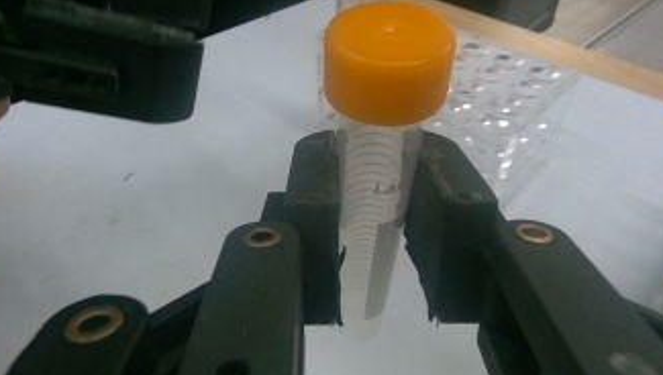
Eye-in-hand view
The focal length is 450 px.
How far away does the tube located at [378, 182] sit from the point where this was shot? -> ~76 millimeters
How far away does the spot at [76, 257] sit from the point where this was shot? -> ~258 millimeters
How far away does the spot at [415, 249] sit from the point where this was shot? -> ~89 millimeters
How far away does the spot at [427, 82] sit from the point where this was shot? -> ~60 millimeters
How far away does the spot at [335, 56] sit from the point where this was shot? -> ~60 millimeters
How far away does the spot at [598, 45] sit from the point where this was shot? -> ~1967 millimeters
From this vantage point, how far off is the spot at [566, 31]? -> ~2077 millimeters
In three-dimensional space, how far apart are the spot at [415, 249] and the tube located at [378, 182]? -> ~20 millimeters
